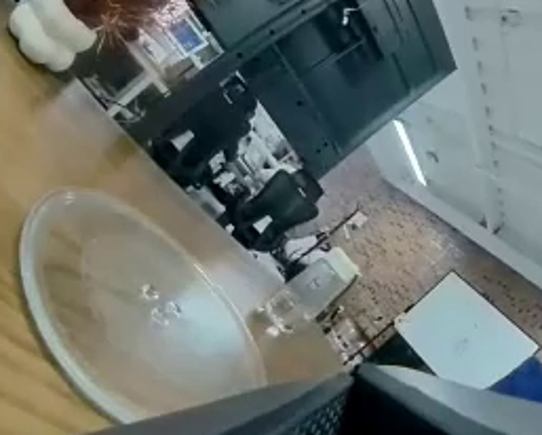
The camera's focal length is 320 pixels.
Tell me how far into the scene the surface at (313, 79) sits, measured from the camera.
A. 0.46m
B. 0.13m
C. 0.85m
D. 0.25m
C
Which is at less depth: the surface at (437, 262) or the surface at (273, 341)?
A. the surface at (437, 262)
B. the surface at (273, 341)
B
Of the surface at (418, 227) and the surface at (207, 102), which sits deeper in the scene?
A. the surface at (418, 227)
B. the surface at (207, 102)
A
